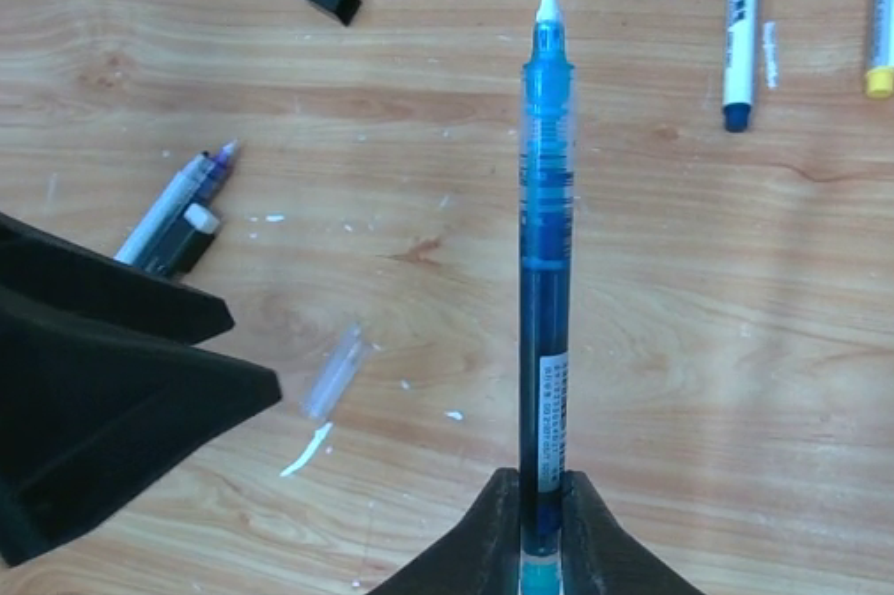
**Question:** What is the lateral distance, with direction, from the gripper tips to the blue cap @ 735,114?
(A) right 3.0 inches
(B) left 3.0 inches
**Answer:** A

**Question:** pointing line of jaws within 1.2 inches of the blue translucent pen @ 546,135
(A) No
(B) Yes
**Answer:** A

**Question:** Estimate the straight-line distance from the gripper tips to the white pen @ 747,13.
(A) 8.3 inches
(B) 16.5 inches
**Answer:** A

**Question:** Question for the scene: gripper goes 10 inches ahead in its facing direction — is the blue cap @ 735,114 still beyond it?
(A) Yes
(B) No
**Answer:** B

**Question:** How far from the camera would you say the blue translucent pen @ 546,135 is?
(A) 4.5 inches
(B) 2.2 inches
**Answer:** A

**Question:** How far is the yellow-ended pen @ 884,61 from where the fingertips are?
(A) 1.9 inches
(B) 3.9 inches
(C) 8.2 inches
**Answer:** C

